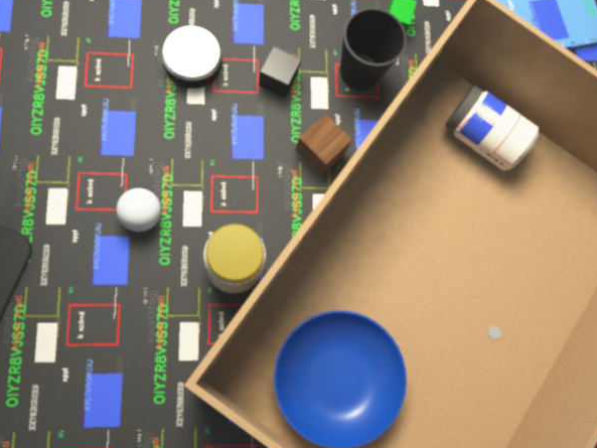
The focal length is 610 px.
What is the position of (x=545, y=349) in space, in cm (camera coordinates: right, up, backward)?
(34.6, -17.7, -84.5)

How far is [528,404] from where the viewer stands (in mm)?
825

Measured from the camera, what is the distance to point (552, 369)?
83.4cm

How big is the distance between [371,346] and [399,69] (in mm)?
419

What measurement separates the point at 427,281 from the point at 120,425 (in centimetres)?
45.0

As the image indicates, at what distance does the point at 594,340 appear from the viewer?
78.3 centimetres

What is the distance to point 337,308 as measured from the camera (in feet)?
2.711

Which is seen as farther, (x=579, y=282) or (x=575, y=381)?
(x=579, y=282)

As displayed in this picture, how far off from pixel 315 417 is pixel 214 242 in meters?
0.265

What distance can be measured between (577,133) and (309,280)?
441 mm

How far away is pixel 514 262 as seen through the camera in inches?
34.25

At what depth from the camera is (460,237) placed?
0.869 metres

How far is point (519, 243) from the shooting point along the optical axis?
0.877m

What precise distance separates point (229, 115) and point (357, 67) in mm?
196

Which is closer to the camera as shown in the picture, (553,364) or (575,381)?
(575,381)

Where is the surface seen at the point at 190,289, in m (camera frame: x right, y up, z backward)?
(-0.145, -0.088, -0.813)

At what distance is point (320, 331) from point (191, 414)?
19.7 cm

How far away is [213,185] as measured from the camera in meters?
0.849

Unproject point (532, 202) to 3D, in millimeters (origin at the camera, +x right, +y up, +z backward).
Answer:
(346, 31, -894)

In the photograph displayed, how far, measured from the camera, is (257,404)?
0.786 m
